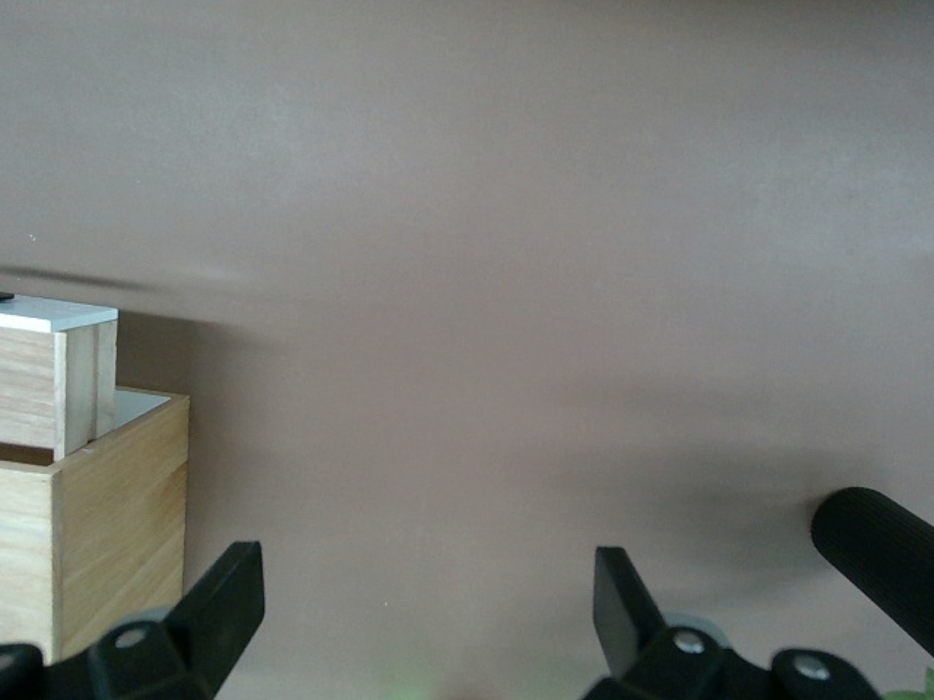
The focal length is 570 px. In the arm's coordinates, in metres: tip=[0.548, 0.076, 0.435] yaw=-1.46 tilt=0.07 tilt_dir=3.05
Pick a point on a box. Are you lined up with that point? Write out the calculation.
Box: at (79, 372)
Where the gripper would land: (461, 336)
Gap right in the picture ~ -0.288 m
Gap up in the picture ~ 0.001 m
Picture right, in the arm's axes = (cos(yaw), sin(yaw)) = (cos(-1.46), sin(-1.46)) = (0.111, -0.994)
Picture up, in the arm's axes = (-sin(yaw), cos(yaw)) = (0.994, 0.111)
Move = gap right * picture right + gap up * picture up = -0.288 * (0.111, -0.994) + 0.001 * (0.994, 0.111) = (-0.031, 0.286) m
Goal = tip + move = (0.548, 0.076) + (-0.031, 0.286) = (0.517, 0.362) m
Length of the move = sqrt((-0.031)**2 + 0.286**2) = 0.288 m
Lined up (within 0.02 m)? 0.288 >= 0.02, so no
